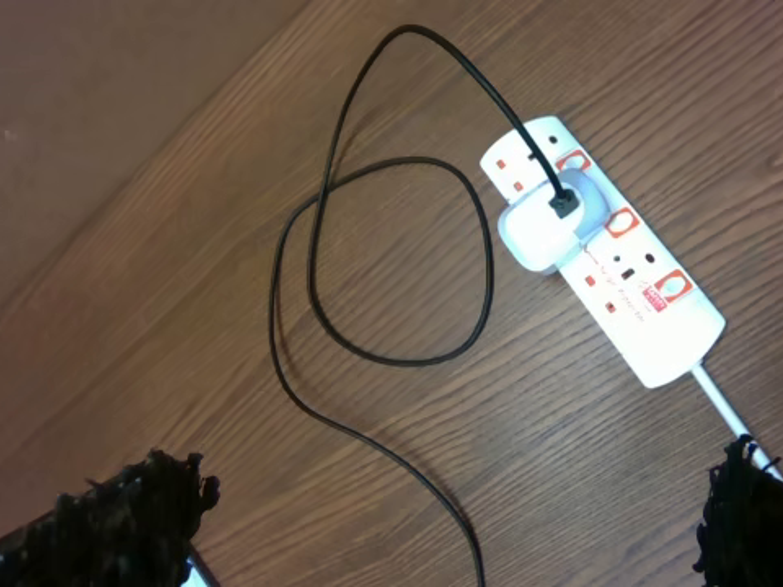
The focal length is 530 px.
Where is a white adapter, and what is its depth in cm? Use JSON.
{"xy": [589, 238], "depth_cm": 35.3}
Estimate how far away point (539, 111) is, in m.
0.41
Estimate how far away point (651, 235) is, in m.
0.35
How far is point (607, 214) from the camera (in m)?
0.34
